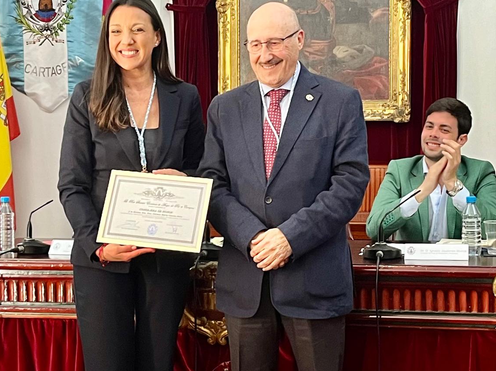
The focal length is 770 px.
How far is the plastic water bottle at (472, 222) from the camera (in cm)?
298.2
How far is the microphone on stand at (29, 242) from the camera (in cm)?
306.4
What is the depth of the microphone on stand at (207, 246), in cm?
294.3
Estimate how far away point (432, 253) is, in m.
2.809
